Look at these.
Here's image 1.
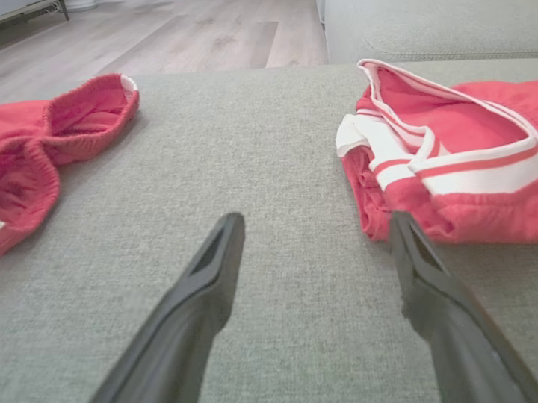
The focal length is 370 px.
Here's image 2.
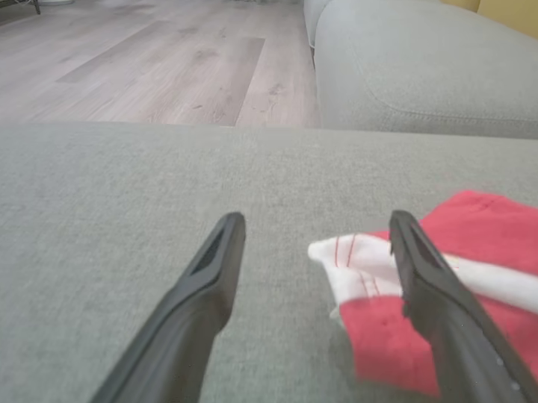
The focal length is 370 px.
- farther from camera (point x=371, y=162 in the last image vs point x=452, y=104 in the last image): point x=452, y=104 in the last image
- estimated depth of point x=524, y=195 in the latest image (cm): 23.2
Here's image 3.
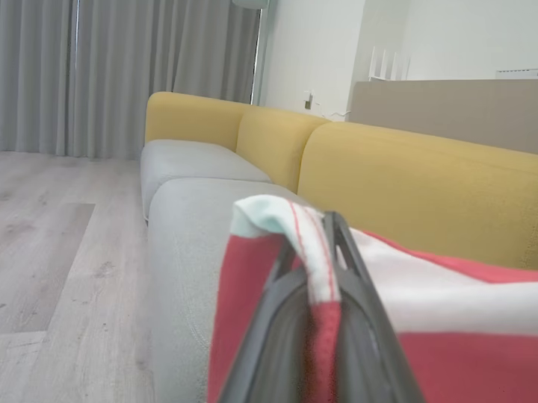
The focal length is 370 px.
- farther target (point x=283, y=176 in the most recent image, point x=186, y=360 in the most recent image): point x=283, y=176 in the most recent image
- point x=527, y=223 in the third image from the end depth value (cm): 13.1
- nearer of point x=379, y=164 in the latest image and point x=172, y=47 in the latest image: point x=379, y=164 in the latest image
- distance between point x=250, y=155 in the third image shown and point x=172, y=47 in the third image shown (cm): 161.2
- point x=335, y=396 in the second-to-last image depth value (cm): 13.4
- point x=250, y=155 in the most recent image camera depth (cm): 233.1
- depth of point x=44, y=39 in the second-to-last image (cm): 193.1
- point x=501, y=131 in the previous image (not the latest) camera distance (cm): 47.0
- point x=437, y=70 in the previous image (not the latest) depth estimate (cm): 54.8
